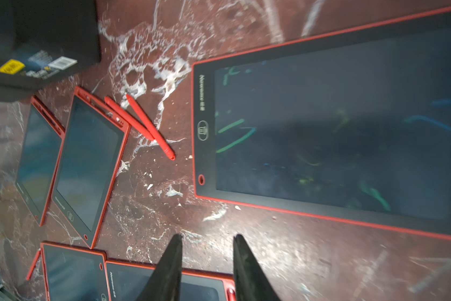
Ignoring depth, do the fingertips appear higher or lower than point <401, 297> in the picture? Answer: Higher
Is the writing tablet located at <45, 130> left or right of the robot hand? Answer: Left
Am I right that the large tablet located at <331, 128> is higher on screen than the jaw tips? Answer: Yes
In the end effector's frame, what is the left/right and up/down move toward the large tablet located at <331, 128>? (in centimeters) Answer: 10.2 cm to the right, 2.9 cm up
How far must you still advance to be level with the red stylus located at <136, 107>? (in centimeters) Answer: 17.7 cm
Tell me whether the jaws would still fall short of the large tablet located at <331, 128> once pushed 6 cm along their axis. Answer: Yes
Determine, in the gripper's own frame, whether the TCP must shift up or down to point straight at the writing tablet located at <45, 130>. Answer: Down
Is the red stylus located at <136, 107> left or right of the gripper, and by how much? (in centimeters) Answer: 9.8 cm to the left
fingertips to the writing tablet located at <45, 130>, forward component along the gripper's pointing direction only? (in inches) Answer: 10.6 in
